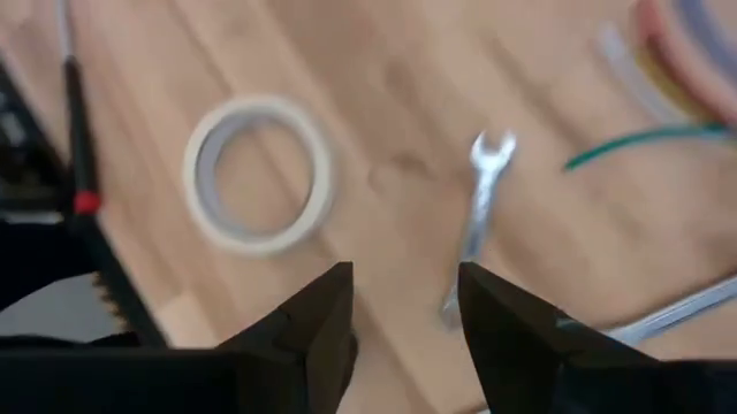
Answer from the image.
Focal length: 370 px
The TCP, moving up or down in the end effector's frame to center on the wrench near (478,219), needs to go 0.029 m down.
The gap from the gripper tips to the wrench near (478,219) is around 0.129 m.
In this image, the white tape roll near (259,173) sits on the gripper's left.
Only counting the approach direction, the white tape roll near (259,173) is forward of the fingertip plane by 0.148 m.
